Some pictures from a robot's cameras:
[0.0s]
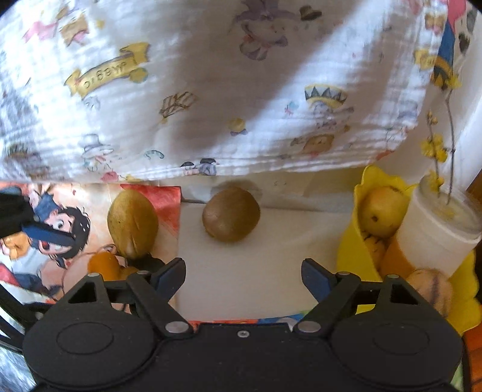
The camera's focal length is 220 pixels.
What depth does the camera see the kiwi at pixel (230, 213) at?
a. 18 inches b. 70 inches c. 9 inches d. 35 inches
c
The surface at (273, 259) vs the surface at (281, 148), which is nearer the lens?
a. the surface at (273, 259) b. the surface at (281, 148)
b
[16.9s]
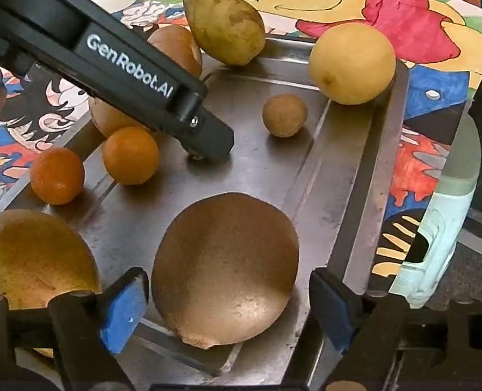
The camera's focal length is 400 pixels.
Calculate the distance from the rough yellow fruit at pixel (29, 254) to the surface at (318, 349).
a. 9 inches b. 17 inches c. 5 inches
c
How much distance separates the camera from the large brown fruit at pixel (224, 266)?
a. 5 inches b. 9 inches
a
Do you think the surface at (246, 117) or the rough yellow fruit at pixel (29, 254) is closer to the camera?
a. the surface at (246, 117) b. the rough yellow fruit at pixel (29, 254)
b
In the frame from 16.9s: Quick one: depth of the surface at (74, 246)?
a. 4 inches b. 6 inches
b
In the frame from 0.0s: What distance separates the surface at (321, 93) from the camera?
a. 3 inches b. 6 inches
b
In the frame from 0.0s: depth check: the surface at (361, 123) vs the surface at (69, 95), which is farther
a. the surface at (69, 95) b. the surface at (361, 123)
b
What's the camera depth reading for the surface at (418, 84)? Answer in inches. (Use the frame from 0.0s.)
5 inches
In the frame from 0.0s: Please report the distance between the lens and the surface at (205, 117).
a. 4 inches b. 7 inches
b
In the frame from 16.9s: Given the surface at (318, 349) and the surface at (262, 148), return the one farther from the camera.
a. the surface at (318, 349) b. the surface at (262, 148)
b
